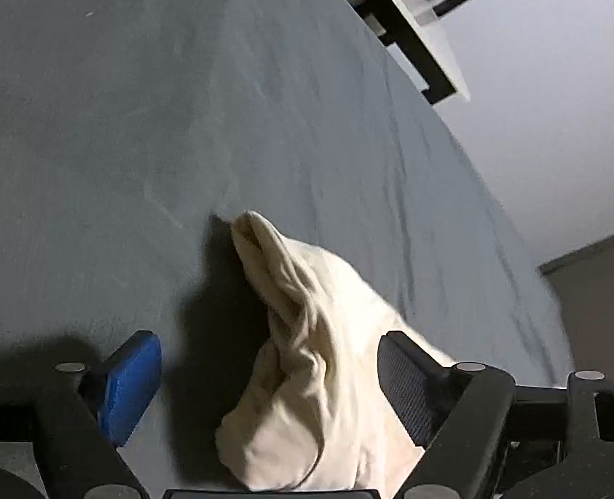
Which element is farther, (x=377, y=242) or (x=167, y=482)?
(x=377, y=242)

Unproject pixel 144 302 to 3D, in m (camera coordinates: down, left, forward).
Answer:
(0.017, 0.051, 0.166)

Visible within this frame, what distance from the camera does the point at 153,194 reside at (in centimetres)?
18.6

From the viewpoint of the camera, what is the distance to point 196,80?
9.14 inches

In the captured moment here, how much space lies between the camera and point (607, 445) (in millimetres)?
68

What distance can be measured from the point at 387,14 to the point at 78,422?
1.243m

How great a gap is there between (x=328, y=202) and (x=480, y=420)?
0.722 feet

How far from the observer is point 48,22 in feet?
0.547

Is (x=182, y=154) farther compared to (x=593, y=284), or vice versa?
(x=593, y=284)

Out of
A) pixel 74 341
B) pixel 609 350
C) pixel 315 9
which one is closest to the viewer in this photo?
pixel 74 341

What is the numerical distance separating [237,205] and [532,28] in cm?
181.2

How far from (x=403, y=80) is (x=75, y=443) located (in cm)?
53.9

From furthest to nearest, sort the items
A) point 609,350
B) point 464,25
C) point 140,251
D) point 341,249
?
point 609,350 → point 464,25 → point 341,249 → point 140,251

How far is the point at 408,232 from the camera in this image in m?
0.382

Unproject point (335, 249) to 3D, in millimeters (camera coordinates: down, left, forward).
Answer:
(0, -15, 282)

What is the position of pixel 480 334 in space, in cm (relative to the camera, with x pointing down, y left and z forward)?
(7.5, -15.0, 45.3)

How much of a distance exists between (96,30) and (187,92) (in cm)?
5.0

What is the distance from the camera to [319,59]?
364 mm

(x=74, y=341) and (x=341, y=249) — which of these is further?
(x=341, y=249)

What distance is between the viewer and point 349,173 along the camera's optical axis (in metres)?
0.332

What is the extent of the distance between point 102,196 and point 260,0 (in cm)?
21.2

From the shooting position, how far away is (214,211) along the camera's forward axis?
21.2 centimetres

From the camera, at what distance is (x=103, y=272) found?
6.15 inches
